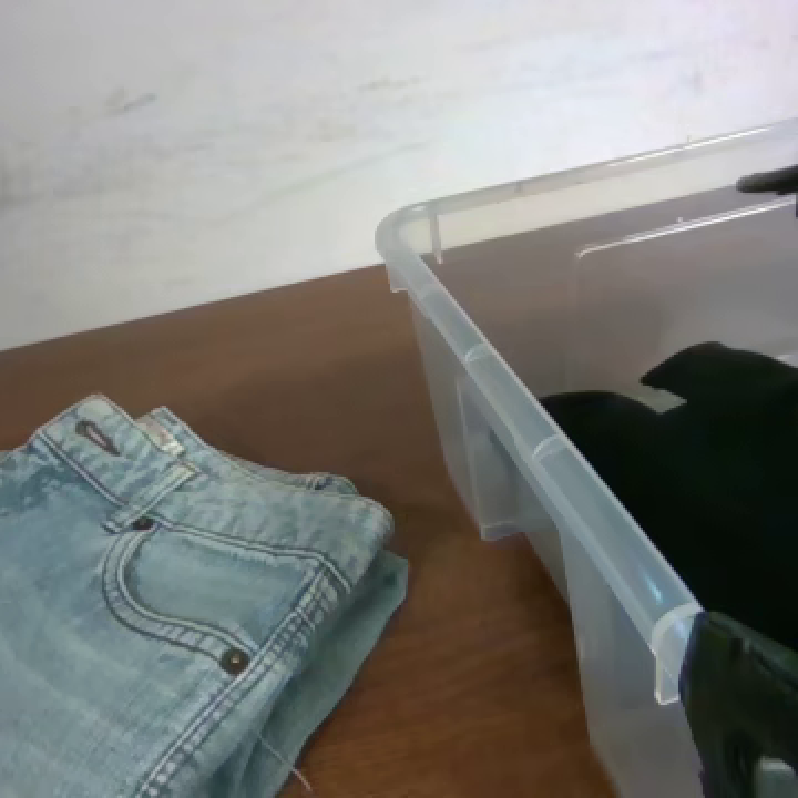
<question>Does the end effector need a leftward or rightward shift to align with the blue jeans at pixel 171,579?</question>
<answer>left</answer>
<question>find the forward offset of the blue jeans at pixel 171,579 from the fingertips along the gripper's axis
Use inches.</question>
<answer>around 6.5 inches</answer>
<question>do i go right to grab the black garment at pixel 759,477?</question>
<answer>yep</answer>
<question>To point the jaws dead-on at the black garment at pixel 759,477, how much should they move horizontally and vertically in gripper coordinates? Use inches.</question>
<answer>5.8 inches to the right, 2.5 inches down</answer>
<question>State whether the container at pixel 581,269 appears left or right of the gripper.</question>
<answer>right</answer>
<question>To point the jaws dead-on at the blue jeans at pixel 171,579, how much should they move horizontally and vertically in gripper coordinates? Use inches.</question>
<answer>2.8 inches to the left, 5.0 inches down</answer>
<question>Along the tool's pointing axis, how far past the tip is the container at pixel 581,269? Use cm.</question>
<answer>around 28.3 centimeters</answer>
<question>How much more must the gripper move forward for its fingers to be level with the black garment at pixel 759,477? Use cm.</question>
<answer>around 14.3 centimeters</answer>
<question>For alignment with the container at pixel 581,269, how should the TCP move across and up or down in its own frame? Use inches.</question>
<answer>4.8 inches to the right, 1.1 inches down</answer>
